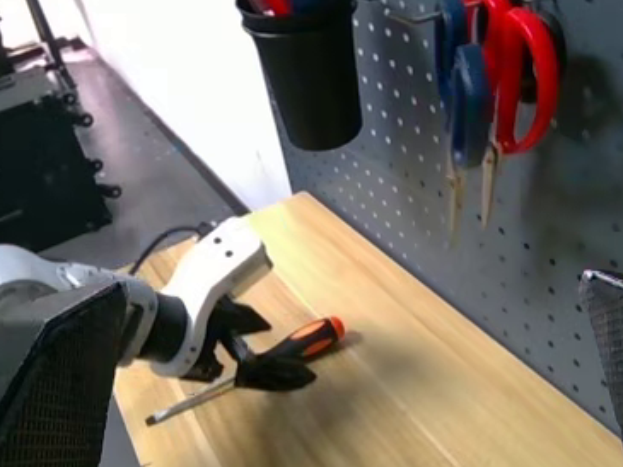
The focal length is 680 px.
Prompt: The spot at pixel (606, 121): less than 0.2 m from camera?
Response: no

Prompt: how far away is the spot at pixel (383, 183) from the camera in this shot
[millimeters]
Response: It's 609 mm away.

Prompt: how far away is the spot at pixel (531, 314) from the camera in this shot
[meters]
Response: It's about 0.473 m away.

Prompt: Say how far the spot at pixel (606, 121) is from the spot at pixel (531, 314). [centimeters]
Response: Around 18.2 cm.

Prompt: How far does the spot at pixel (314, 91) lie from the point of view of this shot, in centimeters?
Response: Around 46.0 cm.

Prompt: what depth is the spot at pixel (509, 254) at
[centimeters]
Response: I'd estimate 46.4 cm.

